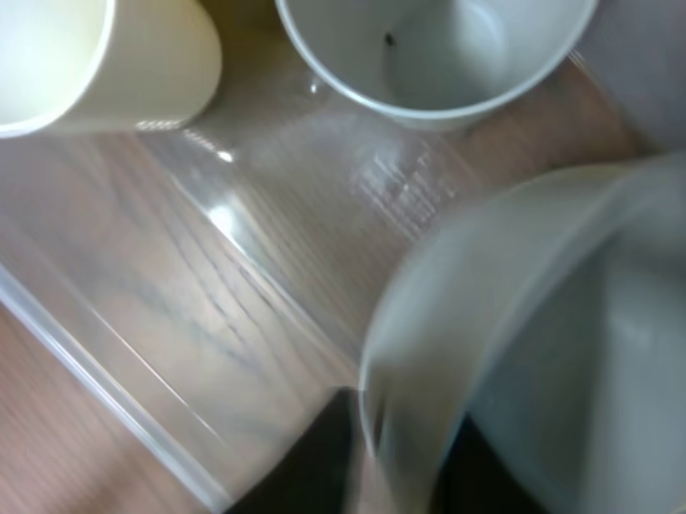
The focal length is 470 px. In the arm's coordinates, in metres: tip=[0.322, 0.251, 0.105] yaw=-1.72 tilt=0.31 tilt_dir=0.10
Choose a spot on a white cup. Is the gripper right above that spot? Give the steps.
White cup: at (62, 66)
Spot straight below the gripper: (412, 300)
Offset right in the image ≈ -0.089 m
Offset up in the image ≈ 0.081 m
Image right, in the arm's axes = (cos(yaw), sin(yaw)) = (cos(-1.72), sin(-1.72)) = (-0.149, -0.989)
Image up, in the arm's axes = (-sin(yaw), cos(yaw)) = (0.989, -0.149)
Move = offset right * image right + offset up * image up = -0.089 * (-0.149, -0.989) + 0.081 * (0.989, -0.149) = (0.093, 0.076) m
Target = tip + move = (0.322, 0.251) + (0.093, 0.076) = (0.415, 0.327) m
Length of the move = sqrt(0.093^2 + 0.076^2) = 0.120 m
Lined up (within 0.02 m)? 0.120 >= 0.02, so no
